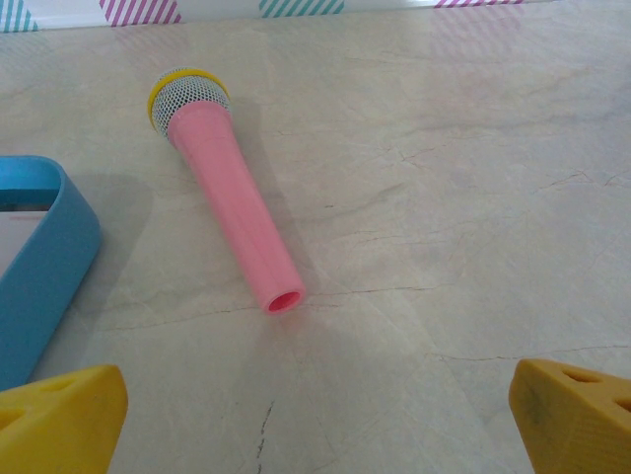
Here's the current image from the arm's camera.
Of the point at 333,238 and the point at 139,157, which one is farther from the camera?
That would be the point at 139,157.
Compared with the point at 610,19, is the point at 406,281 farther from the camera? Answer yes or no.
no
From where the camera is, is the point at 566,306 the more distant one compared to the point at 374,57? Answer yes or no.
no
